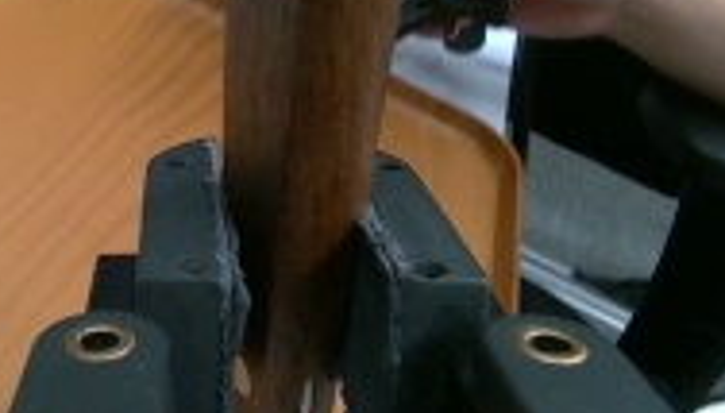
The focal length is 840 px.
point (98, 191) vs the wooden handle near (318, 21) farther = Point (98, 191)
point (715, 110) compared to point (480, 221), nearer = Point (480, 221)
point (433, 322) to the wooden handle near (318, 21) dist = 2.9 cm
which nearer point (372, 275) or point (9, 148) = Point (372, 275)
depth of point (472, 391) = 7.6 cm
